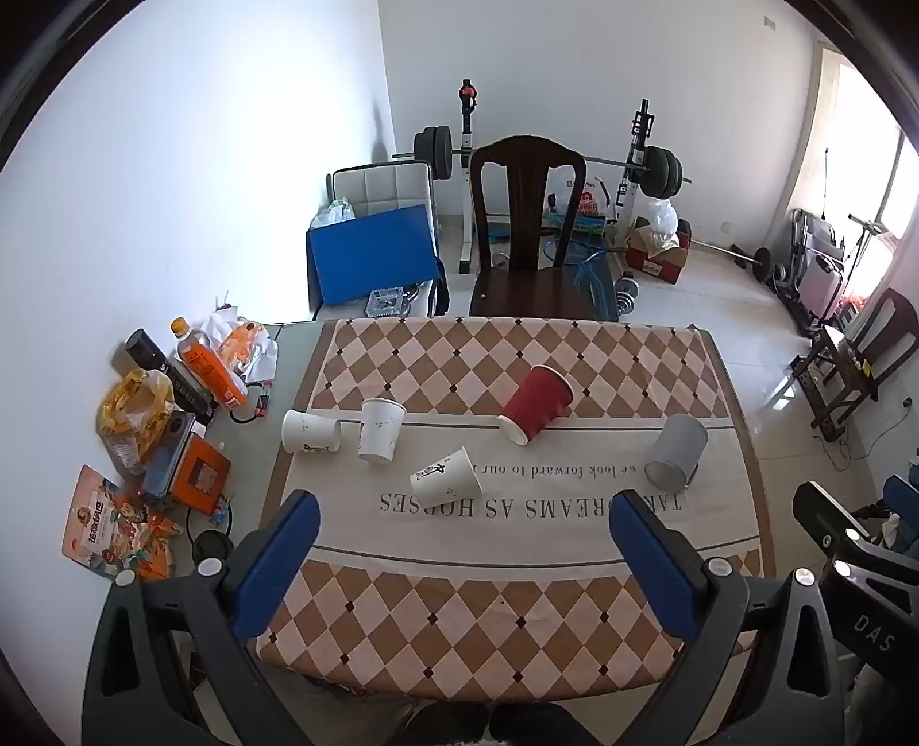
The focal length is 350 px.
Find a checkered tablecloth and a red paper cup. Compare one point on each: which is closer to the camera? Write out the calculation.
Checkered tablecloth: pixel (460, 609), depth: about 41.8 cm
Red paper cup: pixel (537, 411), depth: about 52.8 cm
Comparison: 41.8 < 52.8
Answer: checkered tablecloth
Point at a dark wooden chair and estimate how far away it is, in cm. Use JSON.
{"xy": [526, 230], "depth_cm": 122.9}
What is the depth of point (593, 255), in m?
1.77
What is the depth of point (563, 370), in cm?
64.5
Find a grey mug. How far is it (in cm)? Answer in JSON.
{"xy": [676, 451], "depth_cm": 45.5}
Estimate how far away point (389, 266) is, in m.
1.20
